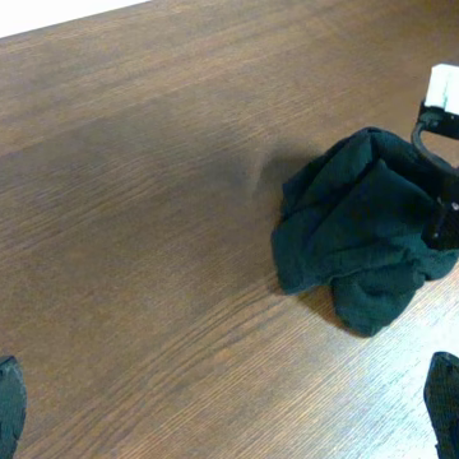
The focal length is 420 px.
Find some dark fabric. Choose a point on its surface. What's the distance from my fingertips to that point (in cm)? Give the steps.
Where the fingertips would meet: pixel (224, 377), depth: about 9.5 cm
Dark fabric: pixel (349, 246), depth: about 37.6 cm
Forward = object depth - fingertip depth = 37.6 - 9.5 = 28.1 cm
Right of the fingertips: about 11.1 cm
Down from the fingertips: about -1.9 cm
Total distance = sqrt(forward^2 + right^2 + down^2) = sqrt(28.1^2 + 11.1^2 + (-1.9)^2) = 30.3 cm
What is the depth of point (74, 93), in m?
0.44
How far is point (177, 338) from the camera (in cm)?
35.1
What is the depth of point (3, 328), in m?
0.32
